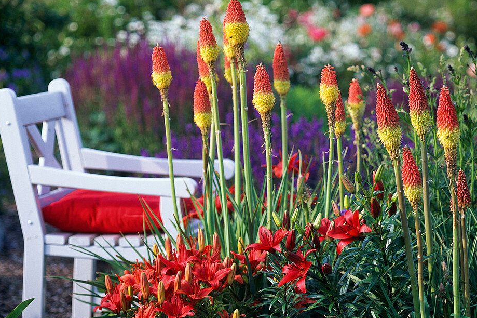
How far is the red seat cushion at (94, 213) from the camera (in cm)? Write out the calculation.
Edge pixels: (41, 209), (160, 213)
Actual span ≈ 35.1 cm
Span in the image = √((160 - 41)² + (213 - 209)²) = 119 px
Focal length ≈ 1700 px
Depth = focal length · actual span / span in the image = 1700 · 35.1 / 119 = 501.4 cm
